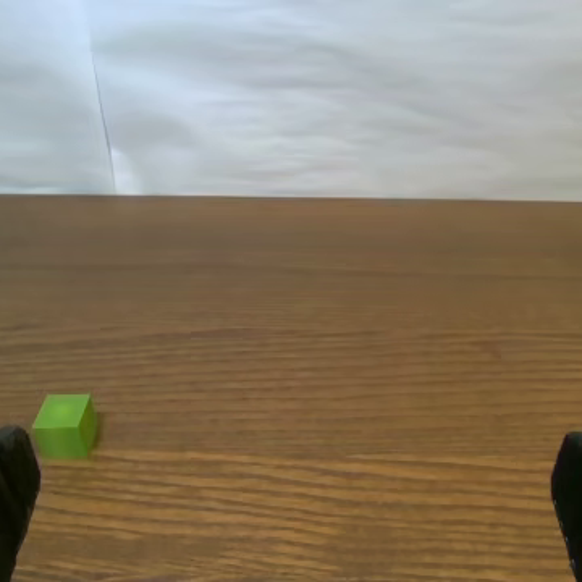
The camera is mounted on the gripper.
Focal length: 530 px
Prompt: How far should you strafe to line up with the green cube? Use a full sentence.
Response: The horizontal offset in the image from the tool tip to the green cube is 5.4 in left.

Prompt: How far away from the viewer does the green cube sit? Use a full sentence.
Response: Seen from the camera, the green cube lies at a depth of 11.6 in.

